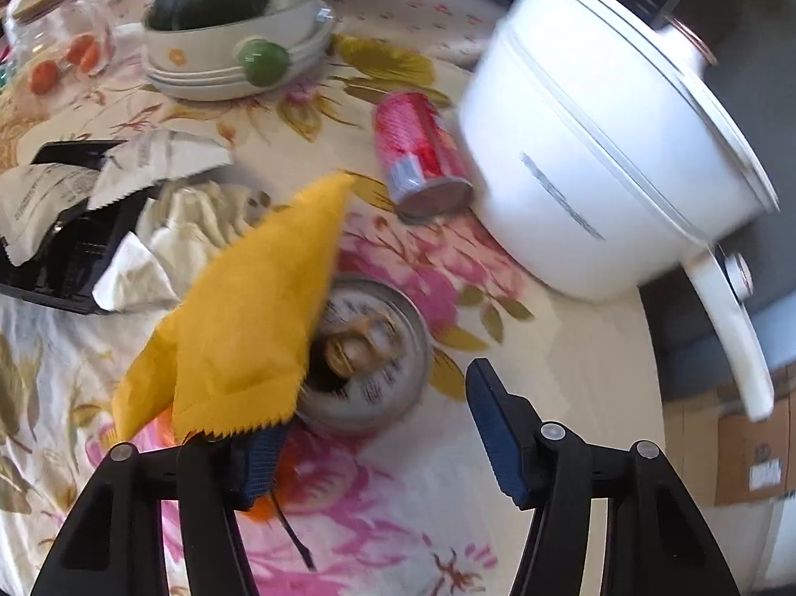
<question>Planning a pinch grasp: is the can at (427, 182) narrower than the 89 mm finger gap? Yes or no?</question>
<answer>Yes.</answer>
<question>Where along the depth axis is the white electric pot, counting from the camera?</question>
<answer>134 mm.</answer>
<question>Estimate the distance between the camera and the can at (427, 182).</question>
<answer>182 mm.</answer>
